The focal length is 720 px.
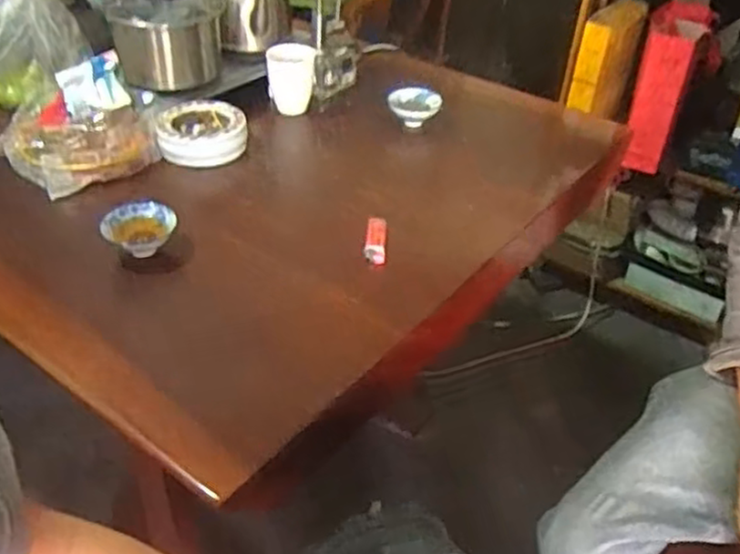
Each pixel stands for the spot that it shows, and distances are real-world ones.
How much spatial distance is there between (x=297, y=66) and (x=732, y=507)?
863 mm

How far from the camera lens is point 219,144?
97.7 centimetres

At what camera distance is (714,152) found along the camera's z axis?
60.48 inches

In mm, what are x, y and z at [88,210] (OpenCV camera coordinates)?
(-381, -91, 972)

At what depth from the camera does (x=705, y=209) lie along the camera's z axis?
5.581ft

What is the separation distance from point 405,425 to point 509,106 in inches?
26.97

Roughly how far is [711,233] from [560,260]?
365mm

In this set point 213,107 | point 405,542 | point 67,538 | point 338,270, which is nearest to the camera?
point 67,538

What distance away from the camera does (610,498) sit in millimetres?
854

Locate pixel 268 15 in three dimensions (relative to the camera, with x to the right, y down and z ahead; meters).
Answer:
(-0.163, -0.418, 1.151)

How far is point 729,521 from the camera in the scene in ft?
2.75

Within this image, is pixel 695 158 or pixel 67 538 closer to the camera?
pixel 67 538

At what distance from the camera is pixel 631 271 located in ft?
6.01

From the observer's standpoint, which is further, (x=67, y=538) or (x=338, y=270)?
(x=338, y=270)

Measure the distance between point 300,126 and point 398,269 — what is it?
0.41 meters

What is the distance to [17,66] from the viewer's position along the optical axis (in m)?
1.10

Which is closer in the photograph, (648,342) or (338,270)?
(338,270)

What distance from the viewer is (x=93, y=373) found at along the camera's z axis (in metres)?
0.70

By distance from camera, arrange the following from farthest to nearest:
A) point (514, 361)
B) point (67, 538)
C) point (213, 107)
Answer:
point (514, 361)
point (213, 107)
point (67, 538)

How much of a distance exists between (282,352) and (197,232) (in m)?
0.25

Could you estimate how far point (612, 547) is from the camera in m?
0.83

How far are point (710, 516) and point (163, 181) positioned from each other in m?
0.81

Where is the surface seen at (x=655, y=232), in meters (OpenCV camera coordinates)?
(0.710, -0.110, 1.784)
